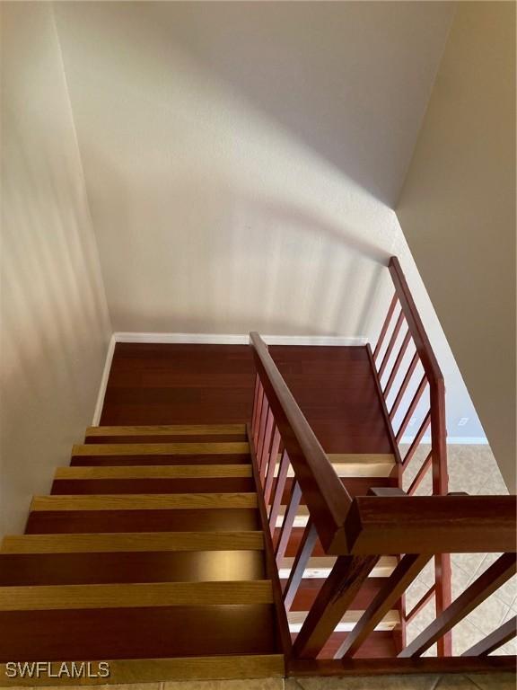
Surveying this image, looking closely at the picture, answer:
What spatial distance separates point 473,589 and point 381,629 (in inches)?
90.4

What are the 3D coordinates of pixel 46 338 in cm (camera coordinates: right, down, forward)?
(-89, -3, 208)

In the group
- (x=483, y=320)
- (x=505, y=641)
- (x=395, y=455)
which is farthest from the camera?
(x=395, y=455)

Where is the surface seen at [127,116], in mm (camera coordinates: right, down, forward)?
(-649, -1127, 2438)

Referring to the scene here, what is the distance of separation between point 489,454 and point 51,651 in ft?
14.1

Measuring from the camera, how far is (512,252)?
1830mm

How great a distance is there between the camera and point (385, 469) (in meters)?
3.19

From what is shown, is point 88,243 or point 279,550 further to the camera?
point 88,243

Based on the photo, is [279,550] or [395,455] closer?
[279,550]

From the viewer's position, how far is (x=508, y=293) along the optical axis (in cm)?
186

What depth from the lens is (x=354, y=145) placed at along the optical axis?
262cm

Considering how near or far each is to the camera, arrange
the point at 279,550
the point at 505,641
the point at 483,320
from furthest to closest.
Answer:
the point at 483,320 → the point at 279,550 → the point at 505,641

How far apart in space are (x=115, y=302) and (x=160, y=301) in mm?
304

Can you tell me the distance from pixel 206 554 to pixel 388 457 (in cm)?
179

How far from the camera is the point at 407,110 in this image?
2.49m

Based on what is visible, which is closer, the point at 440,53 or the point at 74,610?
the point at 74,610

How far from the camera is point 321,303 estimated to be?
3.49m

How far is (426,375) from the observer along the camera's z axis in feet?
8.73

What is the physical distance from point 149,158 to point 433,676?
8.18ft

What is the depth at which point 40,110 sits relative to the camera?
1.96 meters

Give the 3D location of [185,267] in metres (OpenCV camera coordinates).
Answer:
(-0.47, -0.50, 3.19)

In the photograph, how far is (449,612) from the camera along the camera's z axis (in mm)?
1066

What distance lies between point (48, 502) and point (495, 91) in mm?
2418
